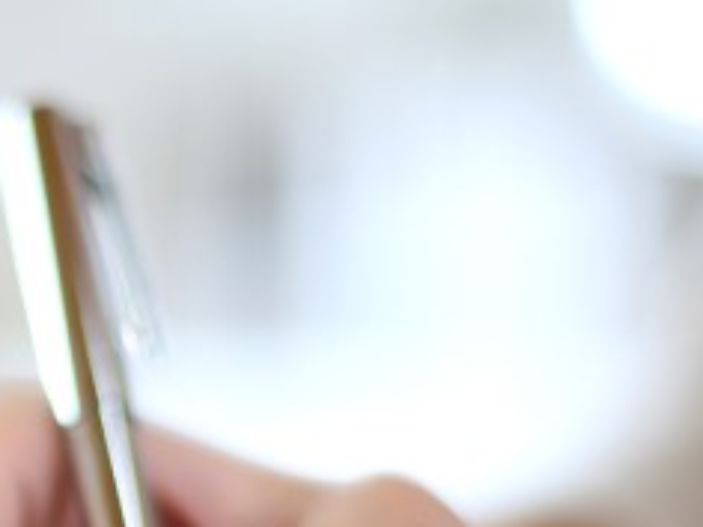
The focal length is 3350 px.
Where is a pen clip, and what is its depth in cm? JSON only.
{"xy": [117, 257], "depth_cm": 53.3}
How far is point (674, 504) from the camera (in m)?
0.68
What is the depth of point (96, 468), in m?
0.51
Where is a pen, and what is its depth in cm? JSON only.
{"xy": [102, 424], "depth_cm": 50.7}
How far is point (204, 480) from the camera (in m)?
0.55
